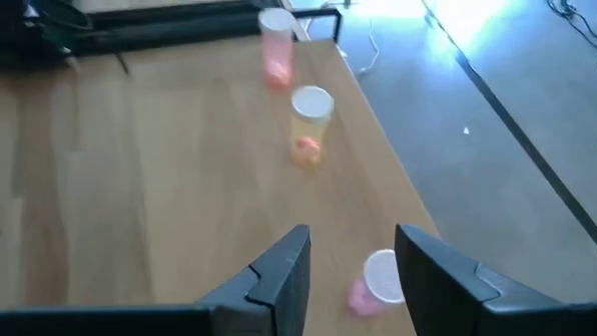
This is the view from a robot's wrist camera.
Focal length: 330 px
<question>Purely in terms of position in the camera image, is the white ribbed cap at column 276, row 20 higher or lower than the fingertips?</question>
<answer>The white ribbed cap at column 276, row 20 is higher in the camera image.</answer>
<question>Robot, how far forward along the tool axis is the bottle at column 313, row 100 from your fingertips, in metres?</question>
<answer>Roughly 0.120 metres ahead of the tips.</answer>
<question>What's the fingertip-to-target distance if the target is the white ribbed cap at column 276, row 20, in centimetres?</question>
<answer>Estimated at 20.5 centimetres.</answer>
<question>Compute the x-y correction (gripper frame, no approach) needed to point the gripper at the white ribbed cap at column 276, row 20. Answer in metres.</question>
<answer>You'd move 0.050 metres left and 0.084 metres up.</answer>
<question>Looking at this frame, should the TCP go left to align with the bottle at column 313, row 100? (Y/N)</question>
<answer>Y</answer>
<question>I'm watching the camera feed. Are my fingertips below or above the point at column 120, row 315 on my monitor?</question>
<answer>In the frame, the fingertips are above the point at column 120, row 315.</answer>
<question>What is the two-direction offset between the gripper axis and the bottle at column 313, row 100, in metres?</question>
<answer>Move 0.020 metres left and 0.031 metres up.</answer>
